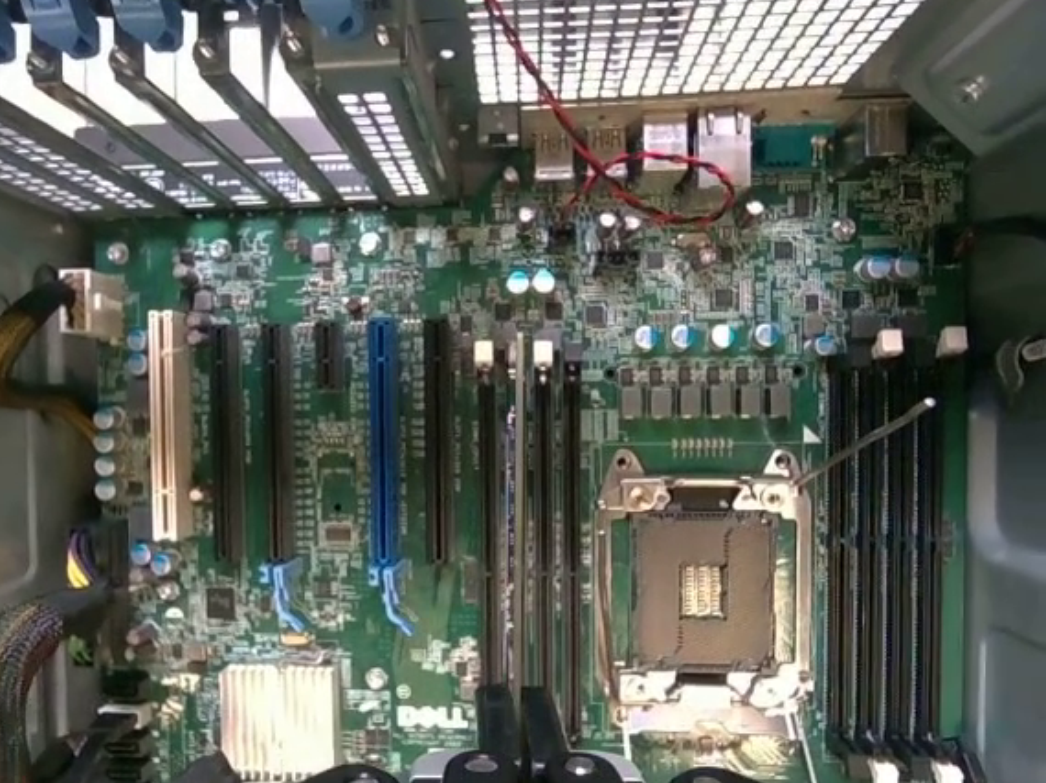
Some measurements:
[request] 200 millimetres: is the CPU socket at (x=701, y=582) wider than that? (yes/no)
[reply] No
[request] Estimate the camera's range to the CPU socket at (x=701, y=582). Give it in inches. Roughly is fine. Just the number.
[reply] 10
